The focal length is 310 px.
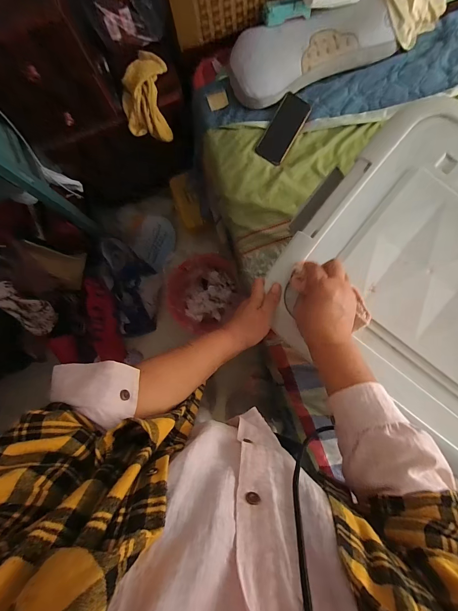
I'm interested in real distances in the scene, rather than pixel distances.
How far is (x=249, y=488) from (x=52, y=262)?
1.012m

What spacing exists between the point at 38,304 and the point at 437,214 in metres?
1.071

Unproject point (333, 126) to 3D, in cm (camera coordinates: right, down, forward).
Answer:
(26.8, -45.6, 84.6)

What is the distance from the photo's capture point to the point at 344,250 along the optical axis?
508 mm

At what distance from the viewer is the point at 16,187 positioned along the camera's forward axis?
0.835 metres

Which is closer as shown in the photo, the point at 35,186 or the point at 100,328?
the point at 35,186

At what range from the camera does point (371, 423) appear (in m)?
0.350

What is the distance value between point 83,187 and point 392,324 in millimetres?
1005

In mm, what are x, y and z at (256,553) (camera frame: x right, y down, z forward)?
(19, 175, 201)

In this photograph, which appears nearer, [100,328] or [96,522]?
[96,522]

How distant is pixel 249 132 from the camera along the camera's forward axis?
2.790 ft

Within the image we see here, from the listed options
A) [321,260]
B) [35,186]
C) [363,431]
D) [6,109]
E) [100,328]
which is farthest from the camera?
[100,328]

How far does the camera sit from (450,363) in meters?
0.490

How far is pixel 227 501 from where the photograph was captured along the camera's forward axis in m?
0.236

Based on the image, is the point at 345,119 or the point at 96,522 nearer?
the point at 96,522

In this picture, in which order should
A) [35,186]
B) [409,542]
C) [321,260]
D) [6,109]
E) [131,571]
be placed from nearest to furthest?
[131,571]
[409,542]
[321,260]
[6,109]
[35,186]

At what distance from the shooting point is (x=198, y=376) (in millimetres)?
416

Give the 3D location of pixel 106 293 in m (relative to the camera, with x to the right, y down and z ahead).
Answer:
(-0.452, -0.037, 1.122)

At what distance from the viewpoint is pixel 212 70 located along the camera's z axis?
90.9 cm

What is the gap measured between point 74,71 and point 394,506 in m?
1.006

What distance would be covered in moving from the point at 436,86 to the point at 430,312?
27.75 inches

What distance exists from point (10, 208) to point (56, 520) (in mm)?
936

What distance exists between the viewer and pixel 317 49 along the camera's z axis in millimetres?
826
